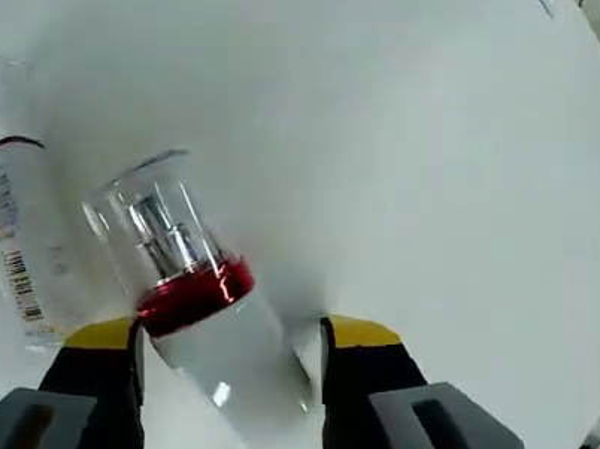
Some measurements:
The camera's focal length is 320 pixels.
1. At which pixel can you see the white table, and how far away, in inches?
(378,100), 5 inches
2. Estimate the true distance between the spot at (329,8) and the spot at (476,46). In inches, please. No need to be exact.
Roughly 4 inches.
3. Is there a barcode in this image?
Yep.
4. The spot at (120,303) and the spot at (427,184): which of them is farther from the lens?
The spot at (427,184).
